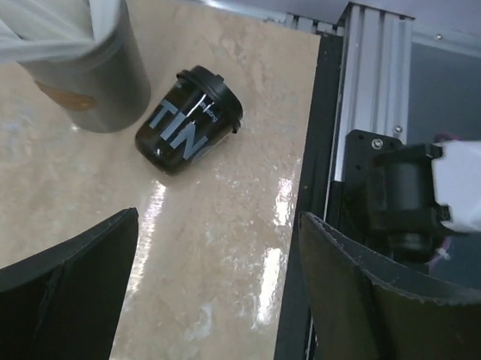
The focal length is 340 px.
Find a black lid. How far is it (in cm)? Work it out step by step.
Location: (211, 82)
Endpoints: (191, 69), (241, 117)
Apparent size = √((241 − 191)² + (117 − 69)²) = 69 px
Real size ≈ 6.9 cm
Distance = focal length × real size / apparent size = 340 × 6.9 / 69 = 34.0 cm
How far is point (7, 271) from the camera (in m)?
0.080
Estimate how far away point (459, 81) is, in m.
0.463
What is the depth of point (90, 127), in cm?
38.4
